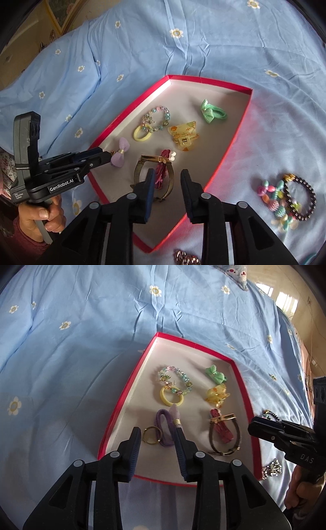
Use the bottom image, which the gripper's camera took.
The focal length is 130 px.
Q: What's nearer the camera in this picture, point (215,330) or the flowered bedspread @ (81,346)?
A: flowered bedspread @ (81,346)
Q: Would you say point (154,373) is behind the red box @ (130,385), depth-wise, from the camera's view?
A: yes
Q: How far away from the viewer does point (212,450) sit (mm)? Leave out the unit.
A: 150
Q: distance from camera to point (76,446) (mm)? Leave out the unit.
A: 119
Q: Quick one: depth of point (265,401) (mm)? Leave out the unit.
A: 245
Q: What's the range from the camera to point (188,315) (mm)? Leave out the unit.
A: 365
